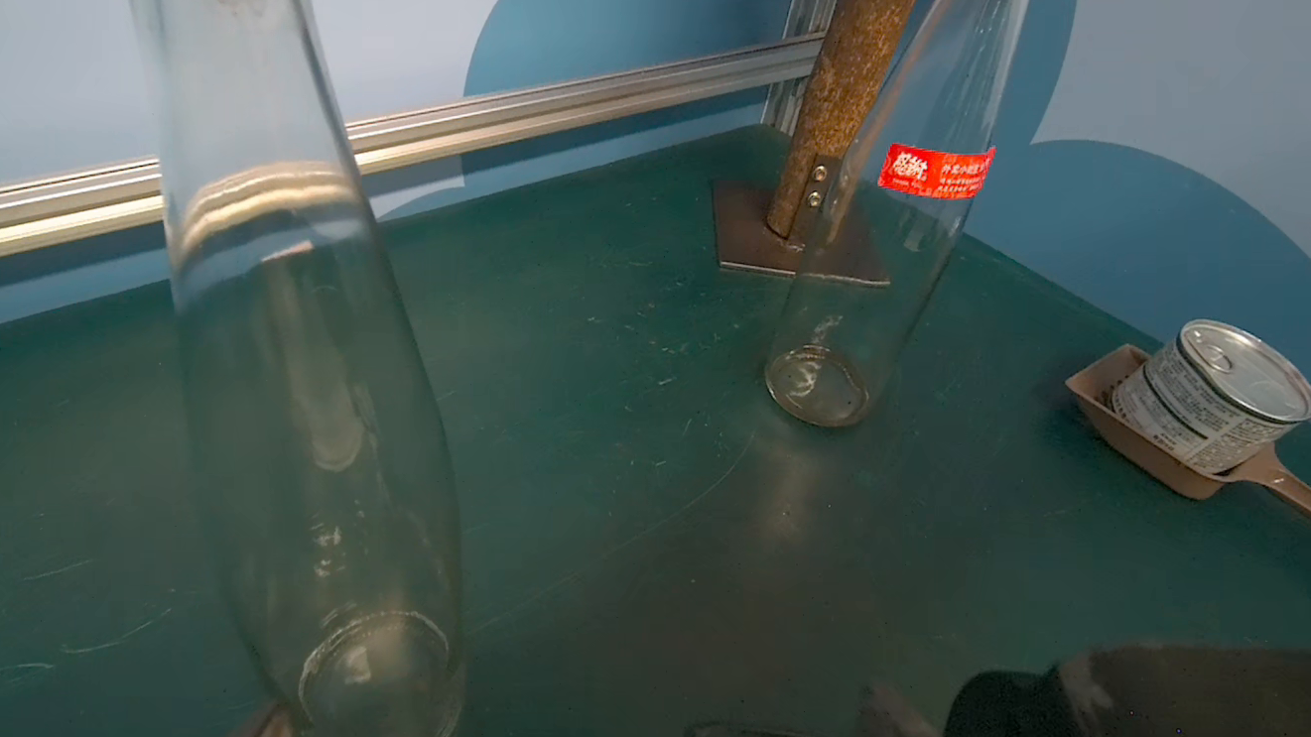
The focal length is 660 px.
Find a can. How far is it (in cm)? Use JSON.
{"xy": [1216, 397], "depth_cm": 39.6}
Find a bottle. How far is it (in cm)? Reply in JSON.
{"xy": [912, 174], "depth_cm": 33.3}
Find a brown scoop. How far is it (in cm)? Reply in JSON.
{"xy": [1091, 381], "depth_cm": 46.7}
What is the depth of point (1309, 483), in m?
0.44
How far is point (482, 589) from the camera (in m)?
0.33
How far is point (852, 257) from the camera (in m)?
0.37
